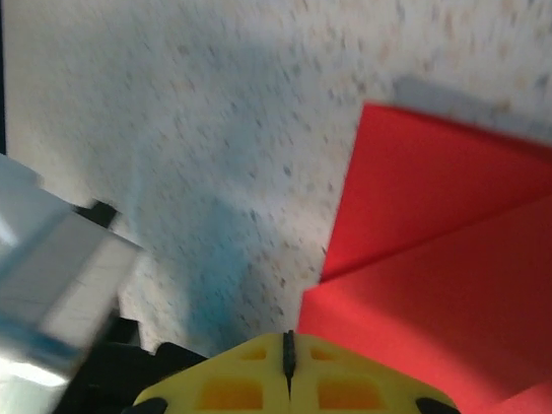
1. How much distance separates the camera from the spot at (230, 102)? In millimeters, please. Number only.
166
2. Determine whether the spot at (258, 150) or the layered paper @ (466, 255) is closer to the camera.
layered paper @ (466, 255)
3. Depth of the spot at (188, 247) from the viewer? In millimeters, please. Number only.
201
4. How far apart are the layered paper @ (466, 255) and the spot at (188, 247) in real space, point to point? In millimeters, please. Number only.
141
